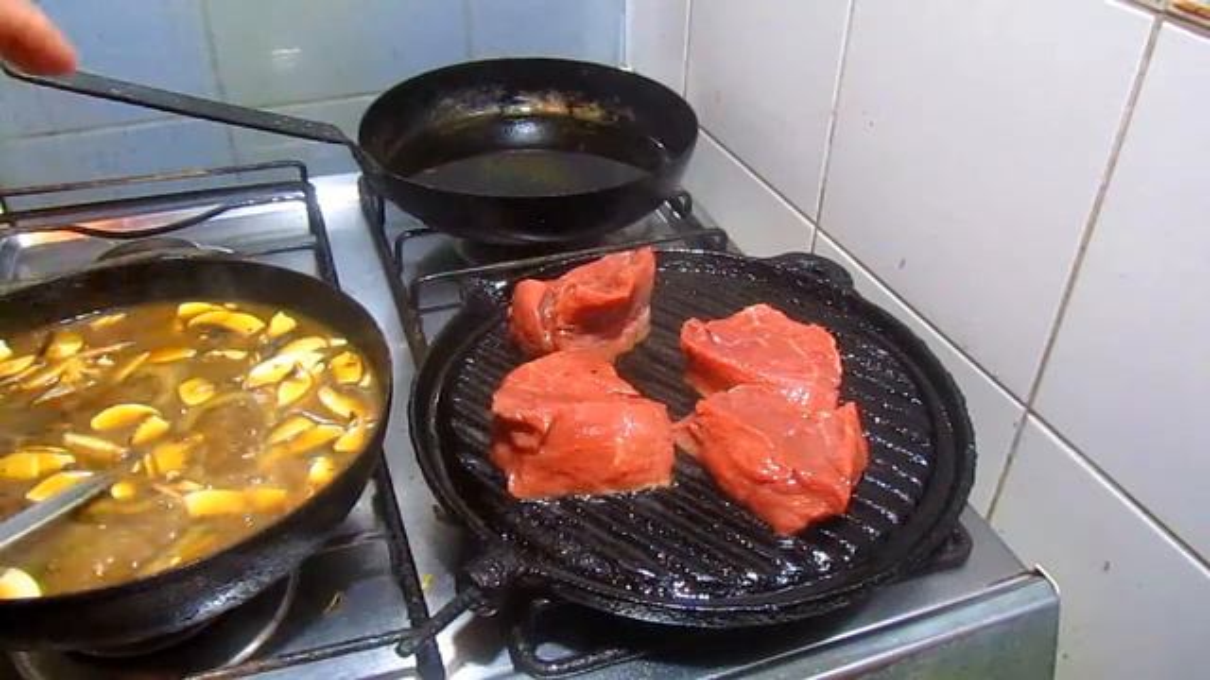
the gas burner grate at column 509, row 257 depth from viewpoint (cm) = 99.9
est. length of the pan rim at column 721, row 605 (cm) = 27.2
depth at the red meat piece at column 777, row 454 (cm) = 74.5
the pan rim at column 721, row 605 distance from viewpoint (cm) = 69.1
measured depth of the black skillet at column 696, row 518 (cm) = 74.5
